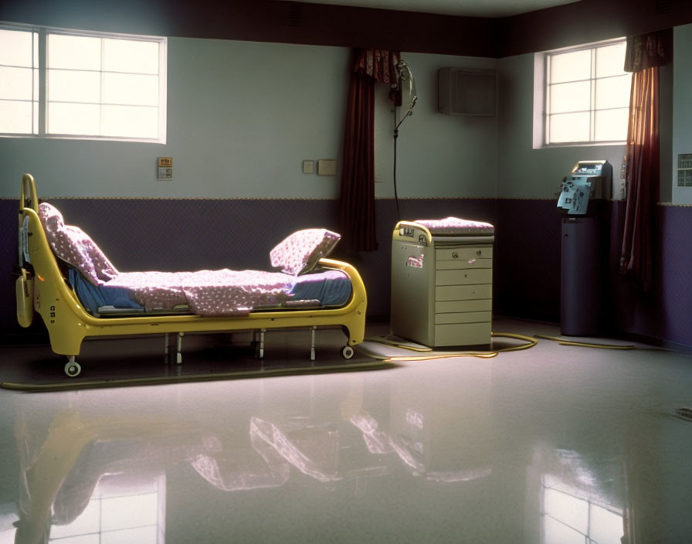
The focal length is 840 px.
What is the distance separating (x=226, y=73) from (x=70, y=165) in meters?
1.50

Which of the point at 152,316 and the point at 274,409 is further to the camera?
the point at 152,316

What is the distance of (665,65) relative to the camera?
6.52m

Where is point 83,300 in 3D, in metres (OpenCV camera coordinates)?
(-1.70, 0.18, 5.42)

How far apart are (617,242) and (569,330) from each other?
2.76 feet

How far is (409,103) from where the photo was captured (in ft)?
25.3

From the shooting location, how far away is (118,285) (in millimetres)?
5516

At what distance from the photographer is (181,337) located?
583cm

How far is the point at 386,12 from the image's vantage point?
754 centimetres

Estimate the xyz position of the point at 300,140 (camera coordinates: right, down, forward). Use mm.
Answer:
(-404, -1157, 7344)

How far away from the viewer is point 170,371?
565 cm

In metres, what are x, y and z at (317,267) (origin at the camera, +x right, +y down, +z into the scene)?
(-0.22, -0.03, 6.38)

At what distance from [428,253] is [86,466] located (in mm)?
3340

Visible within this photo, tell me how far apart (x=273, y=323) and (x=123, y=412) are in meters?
1.49

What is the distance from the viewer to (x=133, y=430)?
4234 mm

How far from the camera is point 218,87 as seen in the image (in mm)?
7027

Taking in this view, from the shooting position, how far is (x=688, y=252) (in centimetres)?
641

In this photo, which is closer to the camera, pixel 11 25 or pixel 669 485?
pixel 669 485

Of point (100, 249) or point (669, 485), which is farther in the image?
point (100, 249)

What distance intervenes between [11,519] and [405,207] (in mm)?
5326

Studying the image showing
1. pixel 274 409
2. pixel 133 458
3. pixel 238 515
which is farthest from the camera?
pixel 274 409

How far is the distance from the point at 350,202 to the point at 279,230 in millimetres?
689

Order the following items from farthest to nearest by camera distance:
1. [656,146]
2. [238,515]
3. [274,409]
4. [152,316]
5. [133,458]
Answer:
[656,146] > [152,316] > [274,409] > [133,458] > [238,515]
